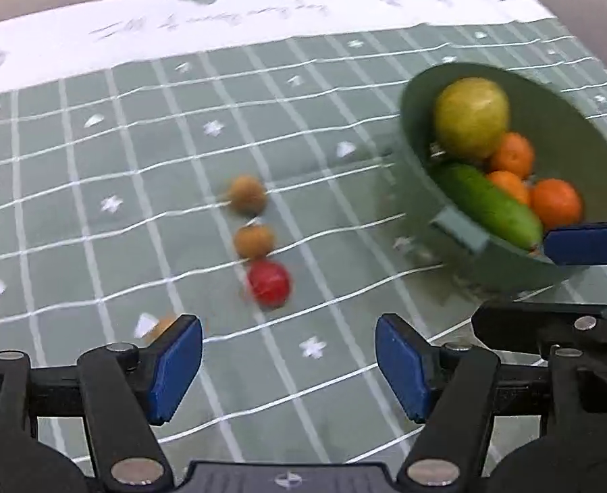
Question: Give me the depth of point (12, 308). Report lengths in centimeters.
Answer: I'd estimate 28.6 cm.

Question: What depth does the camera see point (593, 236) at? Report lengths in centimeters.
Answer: Estimated at 18.1 cm.

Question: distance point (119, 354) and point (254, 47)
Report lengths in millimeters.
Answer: About 444 mm apart.

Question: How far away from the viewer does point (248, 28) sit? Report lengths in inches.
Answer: 19.8 in or so.

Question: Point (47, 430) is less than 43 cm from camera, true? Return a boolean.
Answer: true

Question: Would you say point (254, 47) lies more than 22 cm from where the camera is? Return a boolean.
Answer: true

